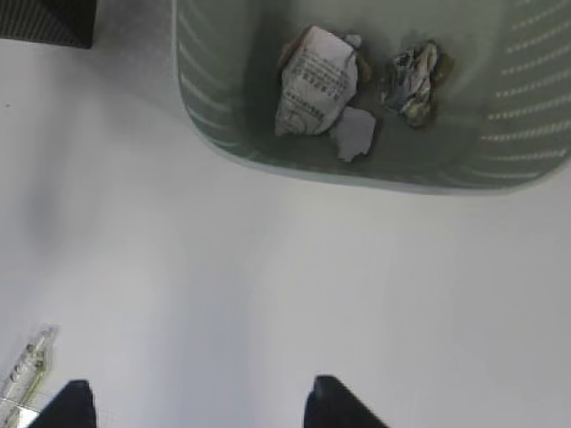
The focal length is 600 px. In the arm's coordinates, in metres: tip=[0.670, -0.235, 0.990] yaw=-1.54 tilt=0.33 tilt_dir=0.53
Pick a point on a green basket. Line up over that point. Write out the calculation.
Green basket: pixel (509, 124)
Where the gripper would land: (248, 269)
Offset right in the picture ≈ 0.115 m
Offset up in the picture ≈ 0.069 m
Picture right, in the arm's axes = (cos(yaw), sin(yaw)) = (cos(-1.54), sin(-1.54)) = (0.031, -1.000)
Picture up, in the arm's axes = (-sin(yaw), cos(yaw)) = (1.000, 0.031)
Move = offset right × picture right + offset up × picture up = 0.115 × (0.031, -1.000) + 0.069 × (1.000, 0.031) = (0.073, -0.113) m
Goal = tip + move = (0.670, -0.235) + (0.073, -0.113) = (0.743, -0.348) m
Length of the move = √(0.073² + (-0.113)²) = 0.135 m
Lined up before the move (within 0.02 m)? 0.135 ≥ 0.02, so no
